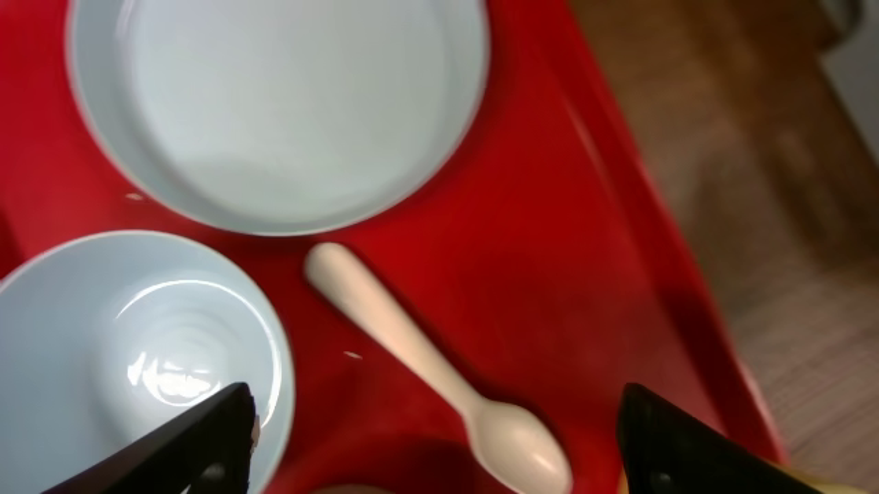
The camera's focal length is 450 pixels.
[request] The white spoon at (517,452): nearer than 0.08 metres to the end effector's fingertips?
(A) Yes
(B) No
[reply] B
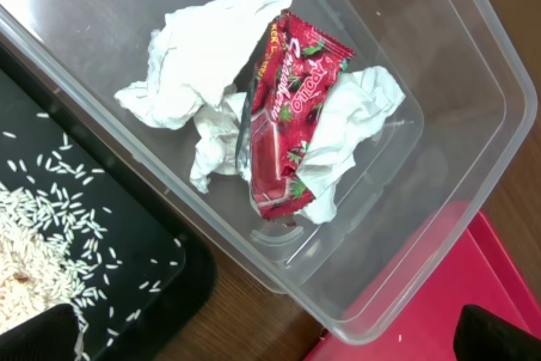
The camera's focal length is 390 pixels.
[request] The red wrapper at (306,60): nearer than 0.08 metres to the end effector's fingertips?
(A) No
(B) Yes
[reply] A
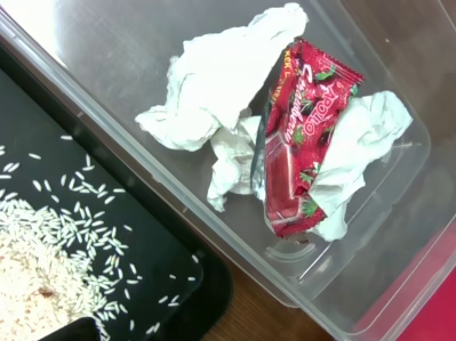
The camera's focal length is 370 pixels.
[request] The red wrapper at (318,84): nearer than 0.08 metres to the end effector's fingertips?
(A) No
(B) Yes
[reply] A
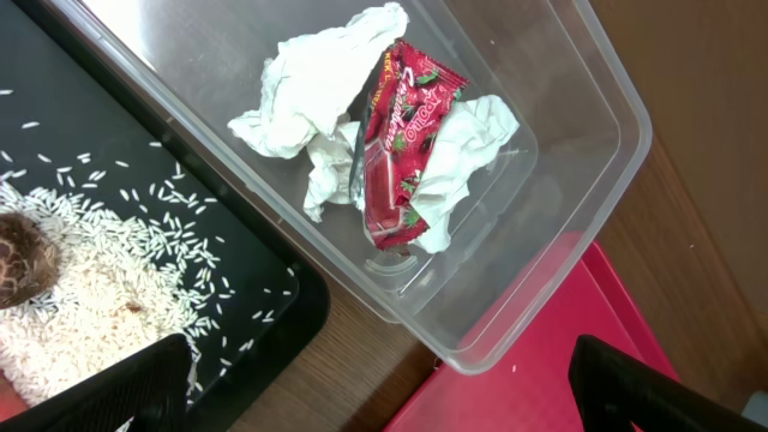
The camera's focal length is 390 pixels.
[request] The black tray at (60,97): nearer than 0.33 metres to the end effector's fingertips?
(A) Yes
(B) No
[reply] A
